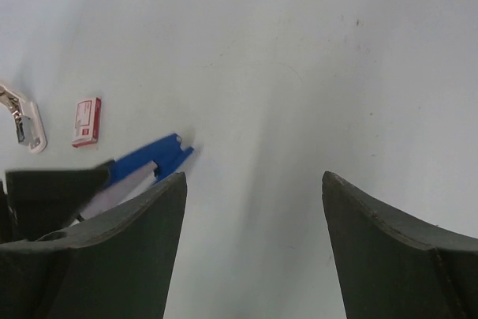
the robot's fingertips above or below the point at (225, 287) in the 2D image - above
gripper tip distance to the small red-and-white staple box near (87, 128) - 16.0 inches
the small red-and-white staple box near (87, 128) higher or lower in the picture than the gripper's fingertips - higher
